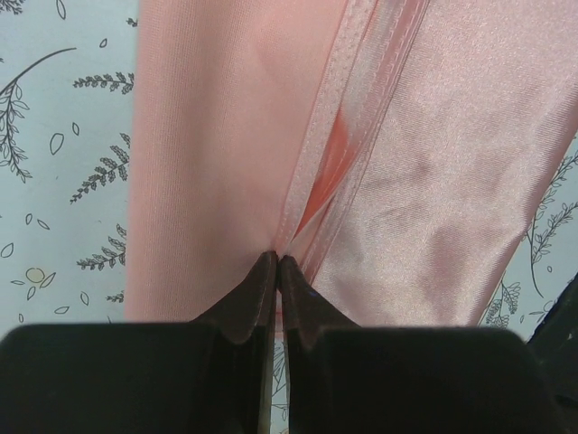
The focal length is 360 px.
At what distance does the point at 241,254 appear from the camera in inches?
5.87

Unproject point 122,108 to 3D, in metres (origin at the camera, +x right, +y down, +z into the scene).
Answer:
(-0.056, -0.039, 0.124)

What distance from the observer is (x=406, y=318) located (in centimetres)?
16.4

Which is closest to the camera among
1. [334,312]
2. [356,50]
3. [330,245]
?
[334,312]

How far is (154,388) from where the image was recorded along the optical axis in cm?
3.0

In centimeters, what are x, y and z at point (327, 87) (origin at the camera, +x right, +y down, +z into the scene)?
(1.6, -4.6, 12.4)

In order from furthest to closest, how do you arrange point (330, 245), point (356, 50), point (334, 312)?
1. point (330, 245)
2. point (356, 50)
3. point (334, 312)

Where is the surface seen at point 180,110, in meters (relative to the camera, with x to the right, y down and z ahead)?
(-0.035, -0.038, 0.123)

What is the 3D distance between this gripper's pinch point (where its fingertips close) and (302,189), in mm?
33

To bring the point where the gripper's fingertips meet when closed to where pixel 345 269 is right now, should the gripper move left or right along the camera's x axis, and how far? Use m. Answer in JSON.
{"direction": "right", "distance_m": 0.029}

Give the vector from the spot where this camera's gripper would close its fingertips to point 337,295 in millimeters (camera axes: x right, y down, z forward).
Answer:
(26, 15, 7)

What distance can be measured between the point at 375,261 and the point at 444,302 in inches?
1.69

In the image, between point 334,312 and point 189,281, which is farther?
point 189,281

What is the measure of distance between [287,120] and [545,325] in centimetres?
17.5

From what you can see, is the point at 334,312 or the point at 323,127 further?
the point at 323,127

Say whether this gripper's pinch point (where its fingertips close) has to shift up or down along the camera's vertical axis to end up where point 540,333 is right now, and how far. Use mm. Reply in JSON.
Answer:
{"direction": "down", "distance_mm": 42}

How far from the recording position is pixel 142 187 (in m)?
0.133

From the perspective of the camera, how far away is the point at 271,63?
0.121 metres

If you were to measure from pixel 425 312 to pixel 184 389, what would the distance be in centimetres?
15.6

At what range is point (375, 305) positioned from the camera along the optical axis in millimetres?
159

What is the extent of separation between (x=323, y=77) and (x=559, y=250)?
14.1 cm

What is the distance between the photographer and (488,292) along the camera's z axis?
0.548 feet

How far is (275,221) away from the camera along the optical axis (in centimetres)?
14.3

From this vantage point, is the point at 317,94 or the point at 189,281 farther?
the point at 189,281

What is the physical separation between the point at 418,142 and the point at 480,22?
0.146 ft

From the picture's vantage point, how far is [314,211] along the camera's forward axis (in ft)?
0.461

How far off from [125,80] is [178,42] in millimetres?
23
